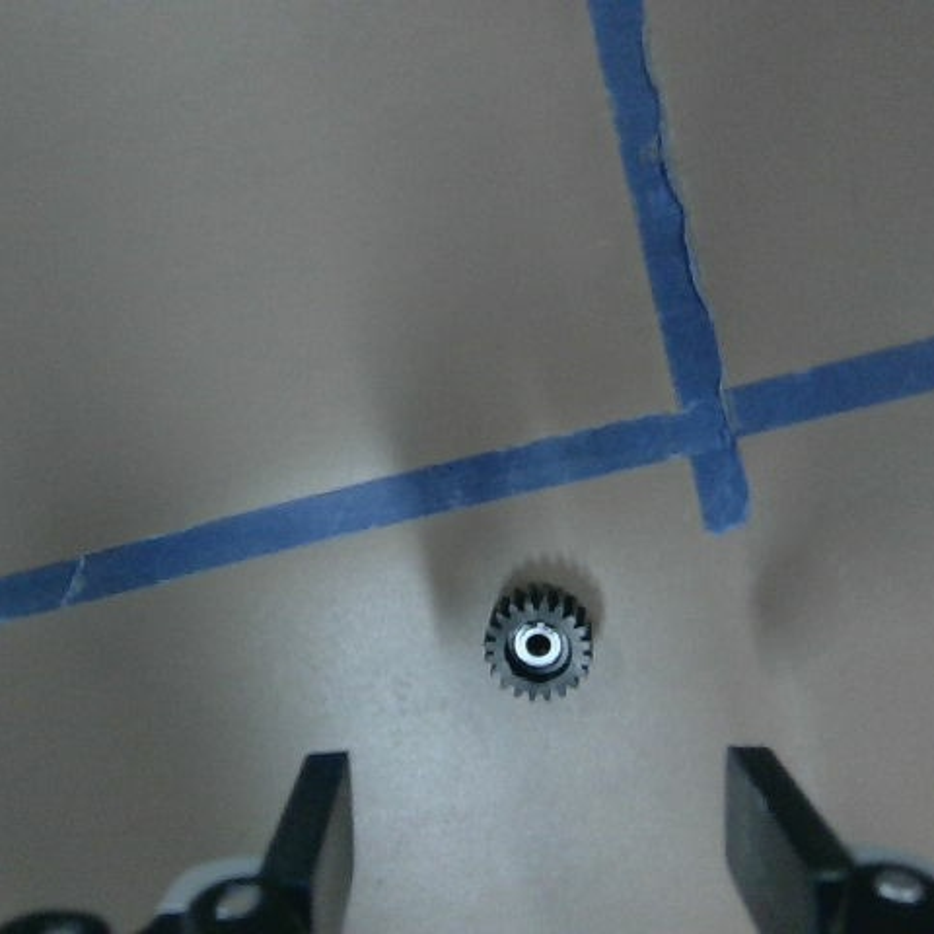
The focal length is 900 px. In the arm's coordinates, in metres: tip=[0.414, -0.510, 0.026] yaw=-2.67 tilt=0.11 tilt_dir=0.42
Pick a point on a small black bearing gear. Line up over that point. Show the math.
Small black bearing gear: at (539, 652)
Going straight down, the gripper lands at: (542, 720)
Gap right in the image ≈ 0.000 m
Gap up in the image ≈ 0.016 m
Image right, in the arm's axes = (cos(yaw), sin(yaw)) = (cos(-2.67), sin(-2.67)) = (-0.891, -0.454)
Image up, in the arm's axes = (-sin(yaw), cos(yaw)) = (0.454, -0.891)
Move = gap right × image right + gap up × image up = 0.000 × (-0.891, -0.454) + 0.016 × (0.454, -0.891) = (0.007, -0.014) m
Goal = tip + move = (0.414, -0.510) + (0.007, -0.014) = (0.421, -0.524) m
Length of the move = √(0.007² + (-0.014)²) = 0.016 m
Lined up already (within 0.02 m)? 0.016 < 0.02, so yes
